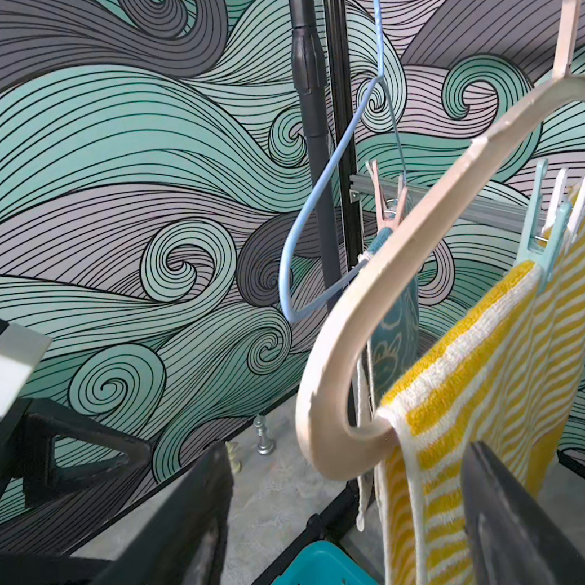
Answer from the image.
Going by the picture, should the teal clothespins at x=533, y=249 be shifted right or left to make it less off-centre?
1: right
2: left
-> 2
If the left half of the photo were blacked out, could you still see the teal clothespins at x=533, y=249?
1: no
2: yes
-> 2
